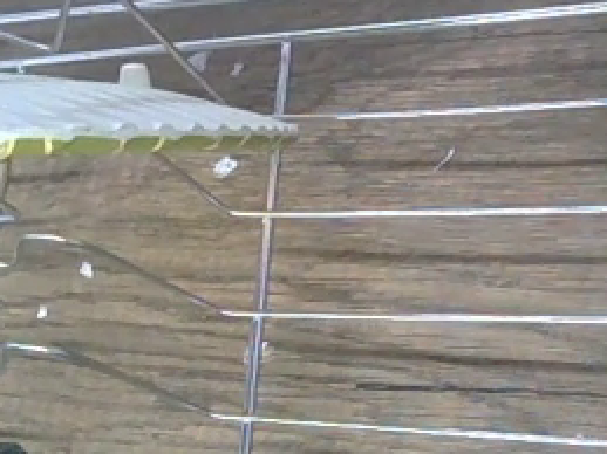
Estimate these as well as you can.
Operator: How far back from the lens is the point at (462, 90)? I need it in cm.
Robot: It's roughly 28.9 centimeters from the lens.
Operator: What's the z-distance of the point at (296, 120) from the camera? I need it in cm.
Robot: The depth is 31.5 centimeters.
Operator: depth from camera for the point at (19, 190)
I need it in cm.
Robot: Its depth is about 36.8 centimeters.
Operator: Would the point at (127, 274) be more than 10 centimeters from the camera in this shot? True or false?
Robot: true
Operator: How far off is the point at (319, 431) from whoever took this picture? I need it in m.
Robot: 0.288 meters from the camera.
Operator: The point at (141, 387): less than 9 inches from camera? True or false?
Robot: false
